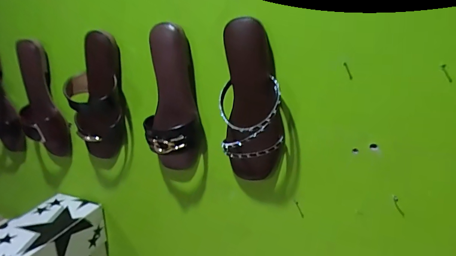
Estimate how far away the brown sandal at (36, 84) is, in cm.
65.8
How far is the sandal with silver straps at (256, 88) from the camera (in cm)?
48.9
